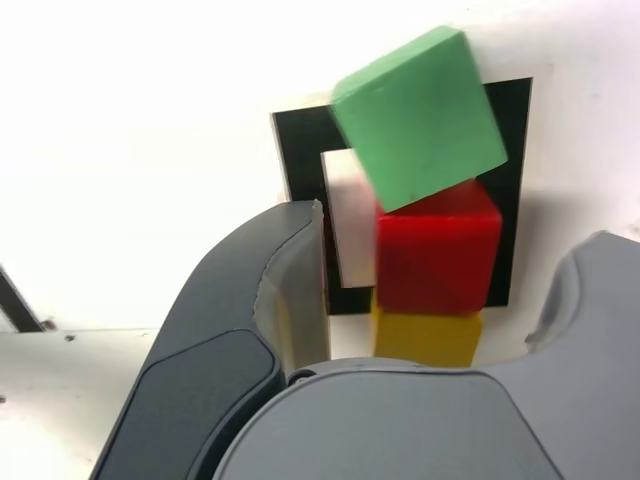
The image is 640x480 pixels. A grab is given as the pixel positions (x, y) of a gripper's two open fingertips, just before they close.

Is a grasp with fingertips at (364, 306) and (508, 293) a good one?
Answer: No

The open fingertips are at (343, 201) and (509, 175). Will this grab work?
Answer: Yes

